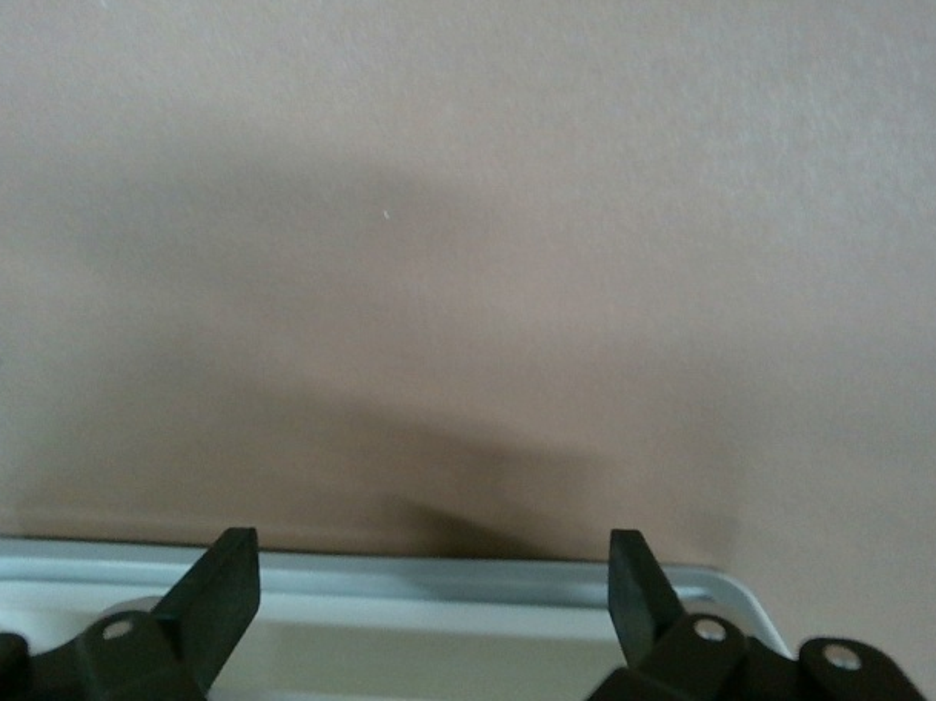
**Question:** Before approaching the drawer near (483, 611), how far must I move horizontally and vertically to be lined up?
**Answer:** Right: 0.014 meters, then down: 0.026 meters.

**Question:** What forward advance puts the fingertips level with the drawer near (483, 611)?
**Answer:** Around 0.022 meters.

